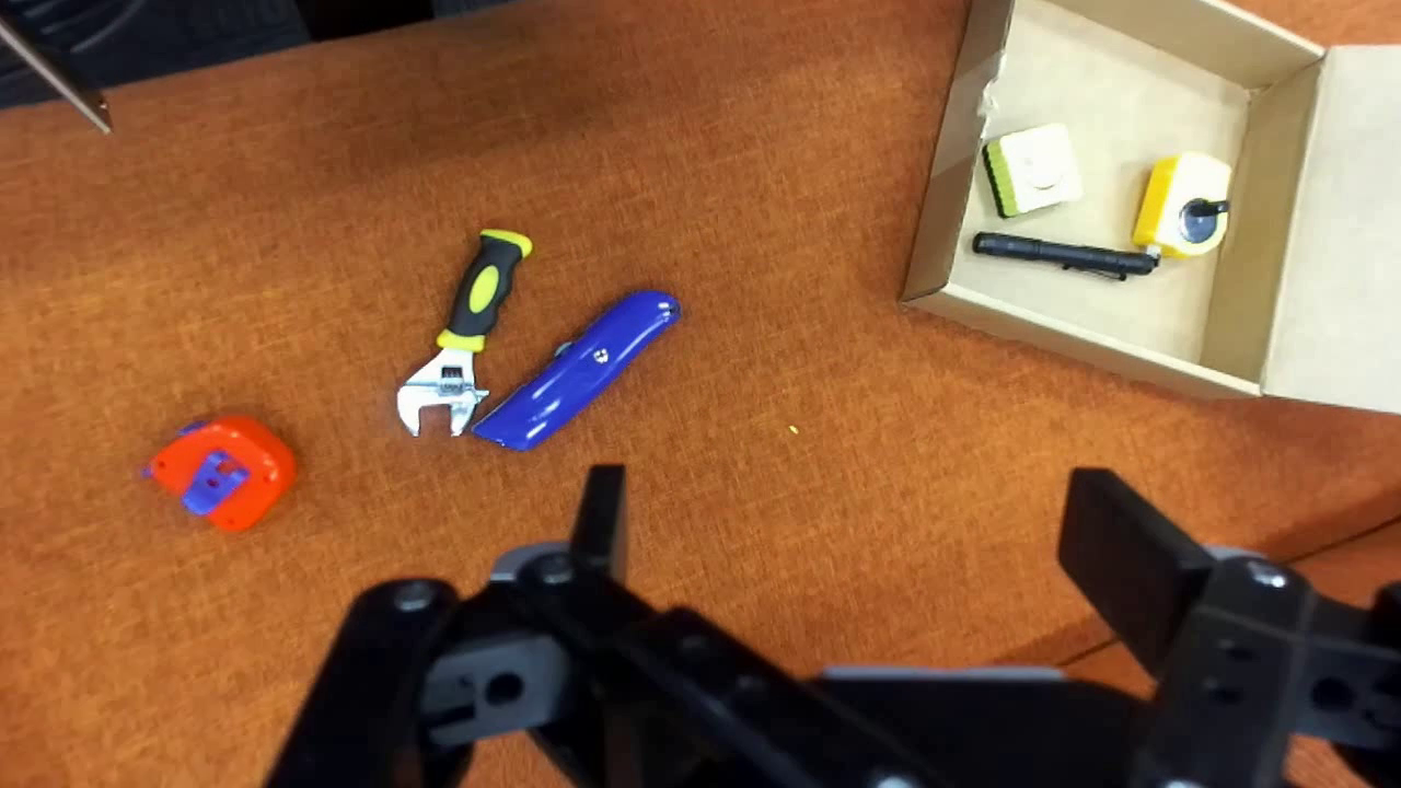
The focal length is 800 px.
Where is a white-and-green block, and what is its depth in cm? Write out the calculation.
Pixel: (1038, 170)
Endpoints: (989, 181), (1074, 158)
Apparent size = sqrt((1074 - 989)^2 + (181 - 158)^2) = 88 px
Real size: about 5.7 cm
Distance = focal length * real size / apparent size = 800 * 5.7 / 88 = 51.8 cm
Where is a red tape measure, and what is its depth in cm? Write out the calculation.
Pixel: (262, 462)
Endpoints: (184, 429), (269, 508)
Apparent size = sqrt((269 - 184)^2 + (508 - 429)^2) = 116 px
Real size: about 5.6 cm
Distance = focal length * real size / apparent size = 800 * 5.6 / 116 = 38.6 cm
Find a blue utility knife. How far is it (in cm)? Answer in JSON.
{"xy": [581, 370], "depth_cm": 45.4}
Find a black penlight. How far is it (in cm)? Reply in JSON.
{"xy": [1056, 255], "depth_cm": 52.9}
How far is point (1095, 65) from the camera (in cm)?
56.5
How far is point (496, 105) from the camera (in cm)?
47.6
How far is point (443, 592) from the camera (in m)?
0.110
